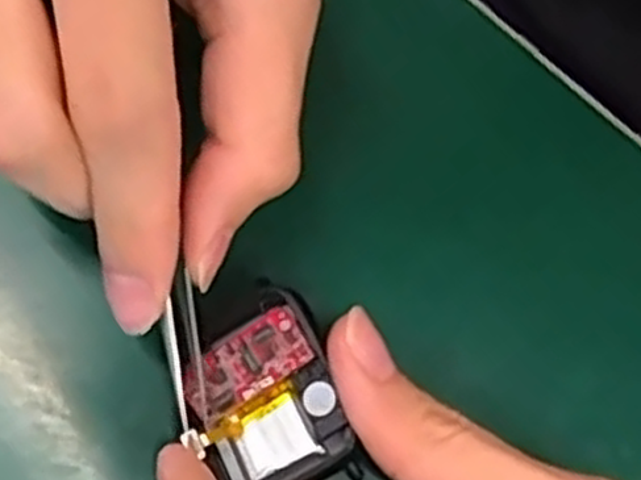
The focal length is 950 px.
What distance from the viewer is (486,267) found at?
0.24 m

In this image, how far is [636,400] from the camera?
0.776ft

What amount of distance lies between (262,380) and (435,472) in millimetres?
43

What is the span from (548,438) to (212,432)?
0.262 feet

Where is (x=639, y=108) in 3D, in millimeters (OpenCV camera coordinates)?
(136, -56, 427)

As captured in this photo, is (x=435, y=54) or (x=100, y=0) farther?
(x=435, y=54)

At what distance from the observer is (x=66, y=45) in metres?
0.16

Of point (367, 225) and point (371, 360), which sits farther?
point (367, 225)

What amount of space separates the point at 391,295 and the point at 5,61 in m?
0.11

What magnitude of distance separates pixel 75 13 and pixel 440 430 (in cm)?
10.5

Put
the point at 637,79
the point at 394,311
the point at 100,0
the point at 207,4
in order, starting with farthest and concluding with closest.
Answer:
the point at 637,79
the point at 394,311
the point at 207,4
the point at 100,0

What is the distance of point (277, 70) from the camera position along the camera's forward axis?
198 millimetres

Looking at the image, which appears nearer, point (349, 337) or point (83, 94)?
point (83, 94)

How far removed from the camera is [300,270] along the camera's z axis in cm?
23.2

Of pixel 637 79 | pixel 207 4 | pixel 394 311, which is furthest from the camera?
pixel 637 79

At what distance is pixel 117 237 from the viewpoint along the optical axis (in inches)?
7.42

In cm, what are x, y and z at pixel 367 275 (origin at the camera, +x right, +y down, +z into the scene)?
(1.1, 0.9, 23.5)

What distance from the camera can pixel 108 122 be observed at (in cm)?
17.0

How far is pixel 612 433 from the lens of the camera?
23.2cm

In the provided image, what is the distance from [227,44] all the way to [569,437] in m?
0.12

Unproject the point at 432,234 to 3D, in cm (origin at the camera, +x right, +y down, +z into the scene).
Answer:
(2.8, -0.1, 24.0)

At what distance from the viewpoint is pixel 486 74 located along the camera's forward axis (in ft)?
0.83

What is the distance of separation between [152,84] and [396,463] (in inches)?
3.46
